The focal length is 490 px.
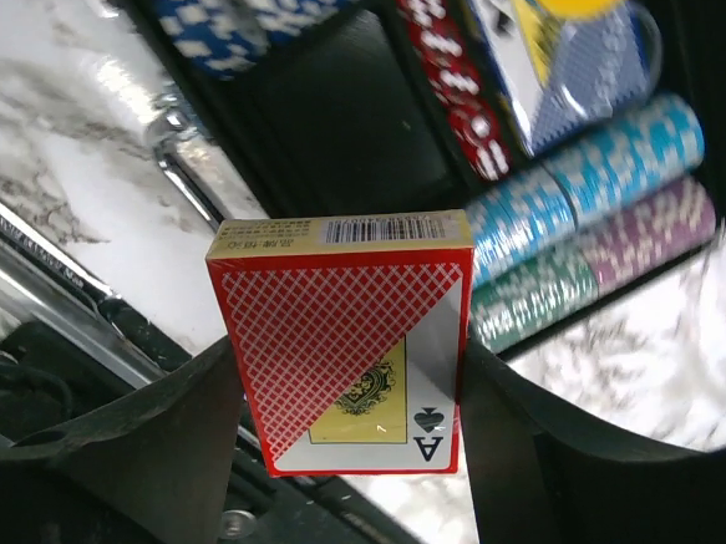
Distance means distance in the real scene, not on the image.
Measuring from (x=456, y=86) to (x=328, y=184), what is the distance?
0.07 meters

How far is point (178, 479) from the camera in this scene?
9.1 cm

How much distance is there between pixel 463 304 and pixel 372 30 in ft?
0.47

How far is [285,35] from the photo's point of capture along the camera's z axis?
0.623ft

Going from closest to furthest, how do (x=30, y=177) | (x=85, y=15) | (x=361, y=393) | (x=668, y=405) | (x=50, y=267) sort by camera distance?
(x=361, y=393) → (x=85, y=15) → (x=30, y=177) → (x=50, y=267) → (x=668, y=405)

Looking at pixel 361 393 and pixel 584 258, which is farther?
pixel 584 258

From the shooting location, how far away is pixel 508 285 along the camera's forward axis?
0.828 ft

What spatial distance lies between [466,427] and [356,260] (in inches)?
2.10

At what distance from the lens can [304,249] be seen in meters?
0.12

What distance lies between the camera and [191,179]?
0.24 metres

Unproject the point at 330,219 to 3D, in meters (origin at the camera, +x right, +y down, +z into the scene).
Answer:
(-0.008, -0.014, 0.128)

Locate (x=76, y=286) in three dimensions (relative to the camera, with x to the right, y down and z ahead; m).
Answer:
(-0.153, 0.008, 0.262)

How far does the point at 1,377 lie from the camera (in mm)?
271

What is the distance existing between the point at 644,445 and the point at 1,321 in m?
0.30

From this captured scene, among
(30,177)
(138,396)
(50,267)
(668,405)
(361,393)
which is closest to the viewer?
(138,396)

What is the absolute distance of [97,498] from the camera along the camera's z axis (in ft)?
0.21

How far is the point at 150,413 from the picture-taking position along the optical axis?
8.6 centimetres

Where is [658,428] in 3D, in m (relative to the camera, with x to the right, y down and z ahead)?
(0.236, 0.125, 0.377)

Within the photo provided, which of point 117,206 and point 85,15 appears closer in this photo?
point 85,15

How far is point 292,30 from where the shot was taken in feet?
0.62

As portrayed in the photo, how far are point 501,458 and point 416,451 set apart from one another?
0.06 meters

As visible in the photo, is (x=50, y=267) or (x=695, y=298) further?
(x=695, y=298)

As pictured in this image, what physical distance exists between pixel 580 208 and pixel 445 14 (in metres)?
0.11
